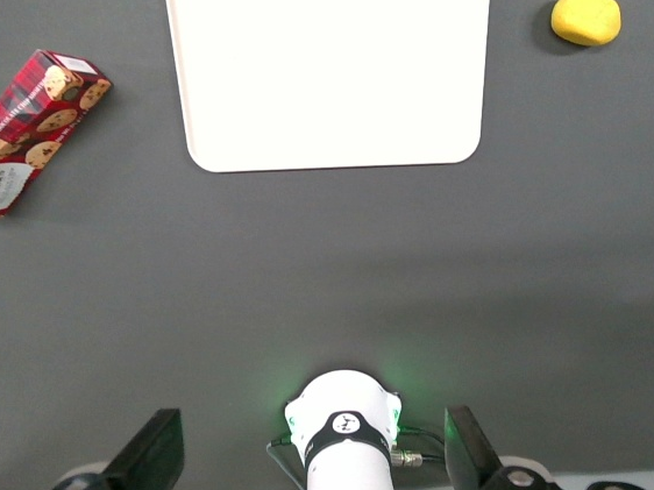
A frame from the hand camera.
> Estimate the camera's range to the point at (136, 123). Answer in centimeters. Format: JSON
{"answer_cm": 58.7}
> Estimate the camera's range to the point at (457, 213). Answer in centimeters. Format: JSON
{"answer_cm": 61.8}
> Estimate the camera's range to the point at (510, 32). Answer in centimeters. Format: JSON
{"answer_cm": 54.9}
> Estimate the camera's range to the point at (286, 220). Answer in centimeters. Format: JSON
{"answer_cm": 61.9}
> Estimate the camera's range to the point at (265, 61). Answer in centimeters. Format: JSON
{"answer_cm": 56.0}
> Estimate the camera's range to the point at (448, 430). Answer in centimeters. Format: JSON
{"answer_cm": 13.8}
